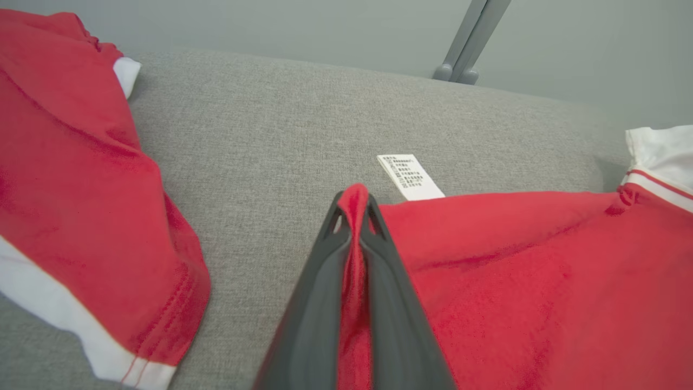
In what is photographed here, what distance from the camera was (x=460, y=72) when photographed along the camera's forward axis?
58.8 cm

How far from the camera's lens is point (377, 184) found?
180mm

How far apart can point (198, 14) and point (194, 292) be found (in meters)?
0.551

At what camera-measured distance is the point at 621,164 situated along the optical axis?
0.817ft

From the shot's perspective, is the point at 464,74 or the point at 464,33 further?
the point at 464,74

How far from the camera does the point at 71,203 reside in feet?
0.379

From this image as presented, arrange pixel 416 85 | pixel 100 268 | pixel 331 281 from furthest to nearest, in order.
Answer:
1. pixel 416 85
2. pixel 100 268
3. pixel 331 281

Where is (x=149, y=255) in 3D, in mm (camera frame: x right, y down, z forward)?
(-82, 29, 107)

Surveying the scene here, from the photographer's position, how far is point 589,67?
0.572 metres

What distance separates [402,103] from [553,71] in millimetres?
563

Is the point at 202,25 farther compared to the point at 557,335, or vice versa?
the point at 202,25

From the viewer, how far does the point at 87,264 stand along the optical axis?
0.107 meters

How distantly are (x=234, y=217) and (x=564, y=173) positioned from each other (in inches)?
10.35

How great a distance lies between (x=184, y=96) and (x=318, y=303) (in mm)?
214

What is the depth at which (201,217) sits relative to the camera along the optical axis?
0.484ft

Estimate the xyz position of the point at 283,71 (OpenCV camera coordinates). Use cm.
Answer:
(-6.1, -11.0, 25.2)

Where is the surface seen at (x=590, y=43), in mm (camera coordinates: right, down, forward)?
(513, -301, 529)

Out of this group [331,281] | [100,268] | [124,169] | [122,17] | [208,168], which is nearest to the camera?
[331,281]

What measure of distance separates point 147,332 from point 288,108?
0.169 metres

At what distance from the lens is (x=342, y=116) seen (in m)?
0.218

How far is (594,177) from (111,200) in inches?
13.61

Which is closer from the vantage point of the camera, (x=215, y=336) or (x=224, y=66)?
(x=215, y=336)

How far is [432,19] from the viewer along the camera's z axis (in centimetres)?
49.4
